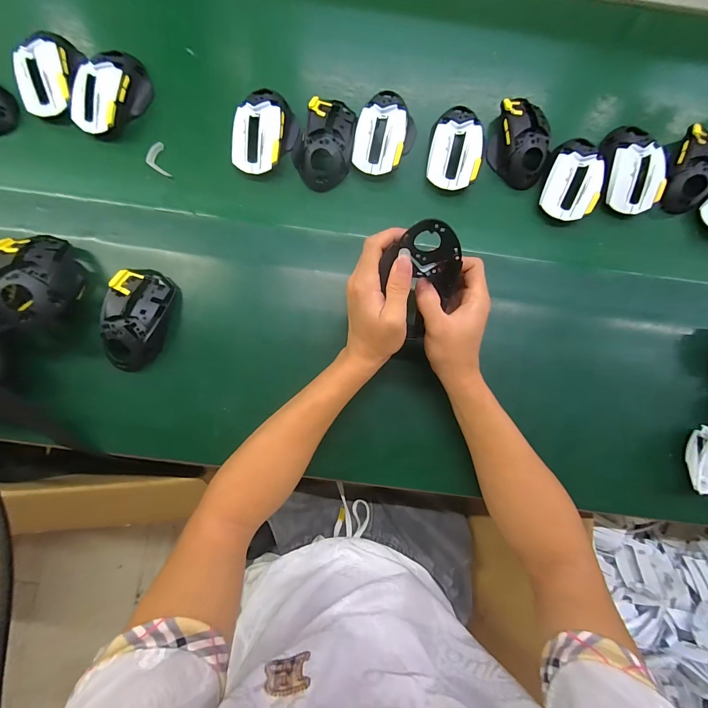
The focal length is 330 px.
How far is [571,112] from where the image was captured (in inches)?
26.95

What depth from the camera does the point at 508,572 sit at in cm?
48.7

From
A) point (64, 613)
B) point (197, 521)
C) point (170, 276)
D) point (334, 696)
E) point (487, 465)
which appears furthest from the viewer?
point (64, 613)

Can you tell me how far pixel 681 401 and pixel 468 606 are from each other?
1.290ft

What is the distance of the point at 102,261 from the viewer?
418 mm

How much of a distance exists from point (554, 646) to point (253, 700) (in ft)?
0.77

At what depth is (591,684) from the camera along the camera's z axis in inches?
9.28

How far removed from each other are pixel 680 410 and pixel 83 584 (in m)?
1.41

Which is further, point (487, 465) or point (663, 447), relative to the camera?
point (663, 447)

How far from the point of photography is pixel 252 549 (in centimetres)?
45.9

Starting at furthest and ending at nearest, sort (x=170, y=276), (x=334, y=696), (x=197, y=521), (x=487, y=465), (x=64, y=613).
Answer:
(x=64, y=613), (x=170, y=276), (x=487, y=465), (x=197, y=521), (x=334, y=696)

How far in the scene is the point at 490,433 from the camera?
13.47 inches

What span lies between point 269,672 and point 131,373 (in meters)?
0.33

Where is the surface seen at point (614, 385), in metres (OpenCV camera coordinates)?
(0.330, 0.040, 0.420)

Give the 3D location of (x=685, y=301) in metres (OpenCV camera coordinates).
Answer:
(0.423, -0.067, 0.424)

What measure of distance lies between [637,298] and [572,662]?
16.22 inches

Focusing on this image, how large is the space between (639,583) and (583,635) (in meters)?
0.34

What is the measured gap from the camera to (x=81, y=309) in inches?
16.01

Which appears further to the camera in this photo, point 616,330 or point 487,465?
point 616,330

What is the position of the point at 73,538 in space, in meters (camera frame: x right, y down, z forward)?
(-0.789, 0.520, 0.936)

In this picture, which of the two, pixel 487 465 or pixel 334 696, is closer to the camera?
pixel 334 696

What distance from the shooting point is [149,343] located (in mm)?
388

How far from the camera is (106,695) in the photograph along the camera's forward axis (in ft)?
0.65
